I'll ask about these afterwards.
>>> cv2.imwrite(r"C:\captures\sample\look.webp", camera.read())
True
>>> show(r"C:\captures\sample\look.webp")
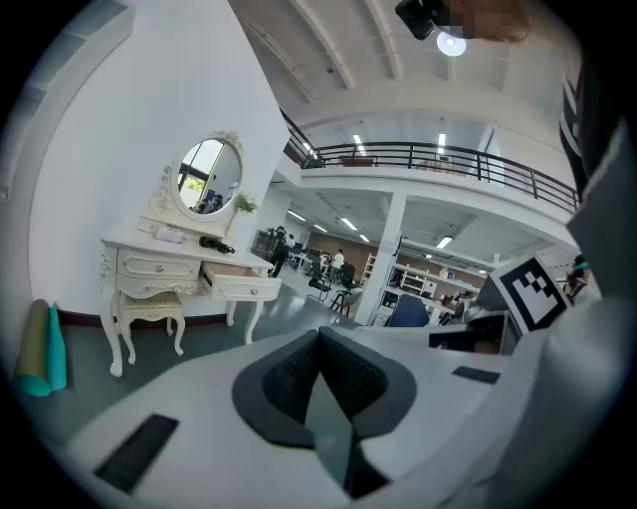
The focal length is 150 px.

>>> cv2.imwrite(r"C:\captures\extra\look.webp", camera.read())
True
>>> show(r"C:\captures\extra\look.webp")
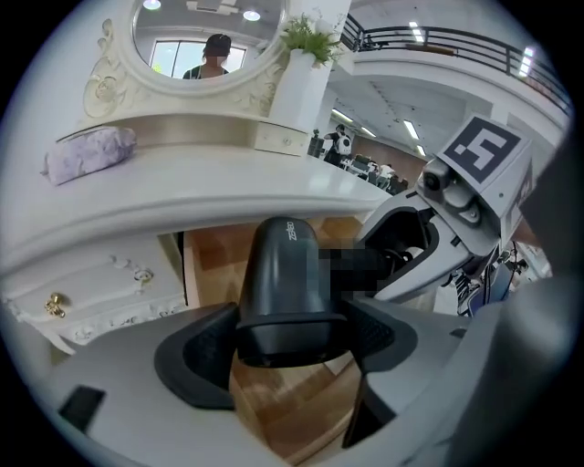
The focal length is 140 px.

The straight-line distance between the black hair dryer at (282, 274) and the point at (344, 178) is 0.31 m.
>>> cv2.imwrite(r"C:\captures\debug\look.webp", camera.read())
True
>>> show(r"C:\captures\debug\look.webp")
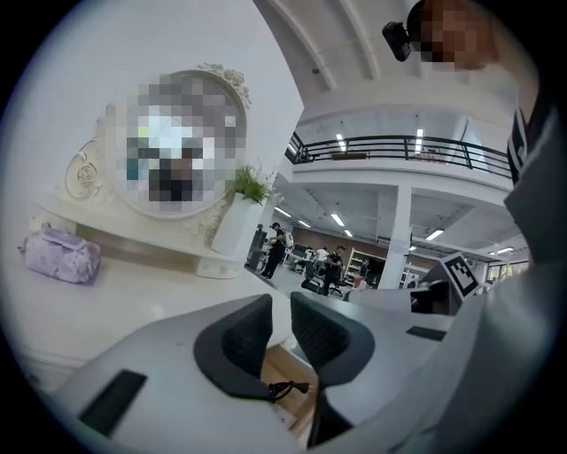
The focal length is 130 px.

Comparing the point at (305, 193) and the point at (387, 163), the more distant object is the point at (305, 193).
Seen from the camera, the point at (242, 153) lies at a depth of 0.54 m.
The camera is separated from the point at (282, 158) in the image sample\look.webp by 2.95 m.
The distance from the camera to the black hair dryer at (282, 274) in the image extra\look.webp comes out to 0.10 m.
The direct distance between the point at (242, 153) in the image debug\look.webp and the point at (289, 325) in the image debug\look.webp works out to 0.66 m.
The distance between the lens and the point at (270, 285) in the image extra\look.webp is 0.10 m.
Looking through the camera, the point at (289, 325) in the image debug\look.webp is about 0.30 m away.
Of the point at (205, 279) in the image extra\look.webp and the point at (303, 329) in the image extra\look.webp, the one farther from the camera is the point at (205, 279) in the image extra\look.webp.
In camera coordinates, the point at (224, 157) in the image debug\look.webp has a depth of 0.50 m.
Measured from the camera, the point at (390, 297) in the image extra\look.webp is 0.09 m away.
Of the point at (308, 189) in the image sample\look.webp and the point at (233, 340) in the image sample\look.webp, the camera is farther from the point at (308, 189) in the image sample\look.webp.
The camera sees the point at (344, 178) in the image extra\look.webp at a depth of 0.32 m.
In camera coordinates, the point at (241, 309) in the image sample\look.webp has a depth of 1.62 m.
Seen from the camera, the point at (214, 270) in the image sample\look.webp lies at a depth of 0.77 m.
